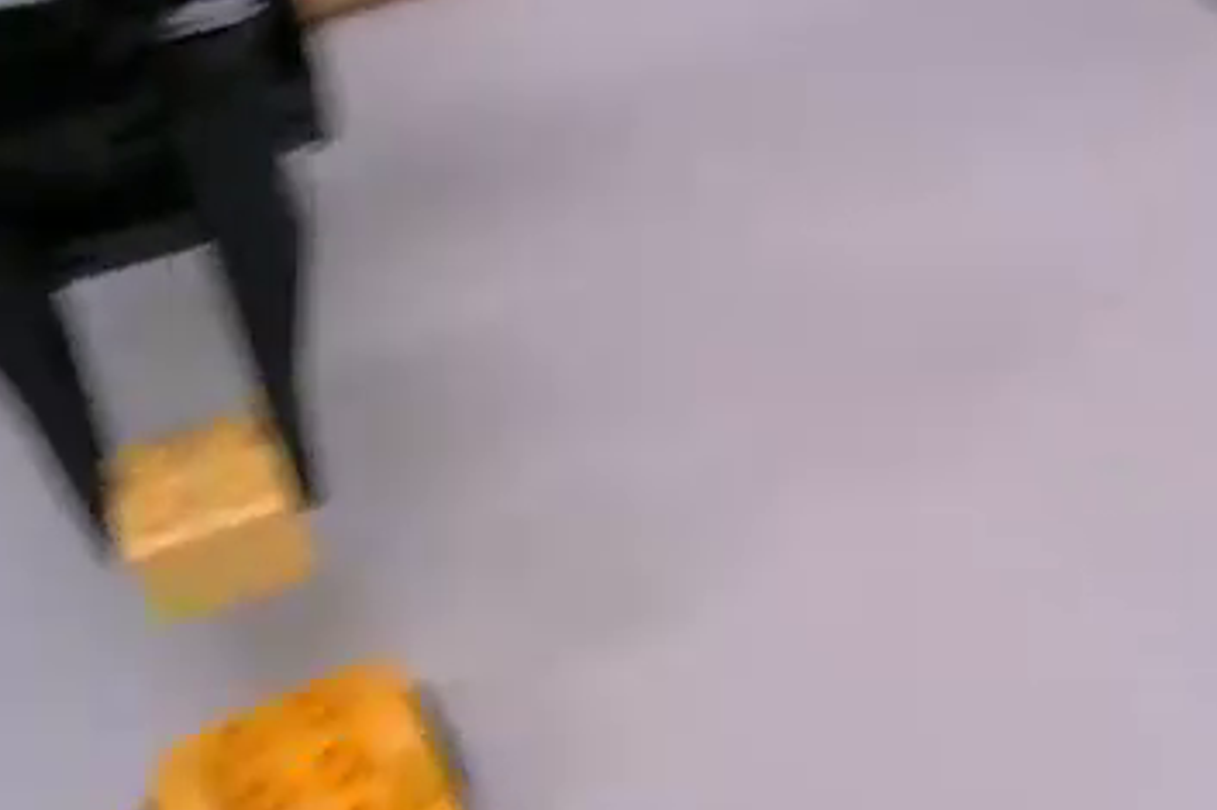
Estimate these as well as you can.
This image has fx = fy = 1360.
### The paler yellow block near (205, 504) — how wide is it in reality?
Approx. 3.3 centimeters.

